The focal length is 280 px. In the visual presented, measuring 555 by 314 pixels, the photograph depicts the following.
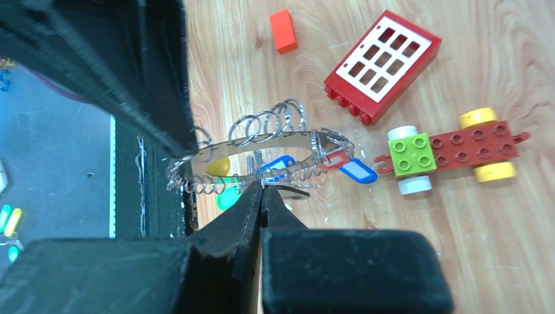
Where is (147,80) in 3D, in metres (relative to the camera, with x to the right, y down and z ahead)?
(-0.060, -0.035, 0.131)

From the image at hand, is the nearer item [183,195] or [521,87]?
[521,87]

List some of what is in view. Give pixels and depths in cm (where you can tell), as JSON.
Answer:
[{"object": "orange brick", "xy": [283, 31], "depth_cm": 34.4}, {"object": "keyring", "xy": [262, 139]}, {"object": "red-and-yellow toy car", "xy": [458, 146], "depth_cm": 24.1}, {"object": "red window brick", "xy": [383, 65]}]

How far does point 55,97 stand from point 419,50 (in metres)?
0.580

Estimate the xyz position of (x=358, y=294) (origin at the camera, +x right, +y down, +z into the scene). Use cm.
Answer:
(0.9, 1.5, 2.9)

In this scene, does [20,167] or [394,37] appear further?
[20,167]

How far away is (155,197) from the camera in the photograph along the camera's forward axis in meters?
0.382

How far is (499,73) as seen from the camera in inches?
10.41

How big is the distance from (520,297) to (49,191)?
625 millimetres

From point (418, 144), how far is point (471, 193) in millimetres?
78

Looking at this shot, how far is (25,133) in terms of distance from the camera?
51.3 centimetres

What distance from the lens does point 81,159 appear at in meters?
0.447

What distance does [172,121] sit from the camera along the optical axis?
140mm

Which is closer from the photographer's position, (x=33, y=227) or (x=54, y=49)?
(x=54, y=49)

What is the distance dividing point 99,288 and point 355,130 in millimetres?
296

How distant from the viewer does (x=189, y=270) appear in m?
0.039

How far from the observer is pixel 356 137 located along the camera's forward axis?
0.302 metres

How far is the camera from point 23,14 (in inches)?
3.72
